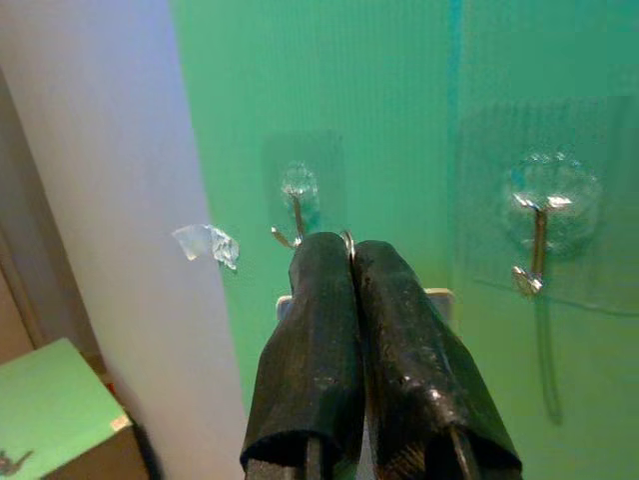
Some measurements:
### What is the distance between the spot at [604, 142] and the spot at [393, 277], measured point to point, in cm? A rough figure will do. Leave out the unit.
7

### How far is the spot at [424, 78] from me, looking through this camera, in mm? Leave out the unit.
130

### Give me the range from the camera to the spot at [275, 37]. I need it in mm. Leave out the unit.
174

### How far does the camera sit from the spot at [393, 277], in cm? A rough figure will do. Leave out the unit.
8

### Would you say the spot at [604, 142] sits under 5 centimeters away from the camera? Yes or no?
no

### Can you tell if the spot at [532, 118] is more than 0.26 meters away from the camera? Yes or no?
no

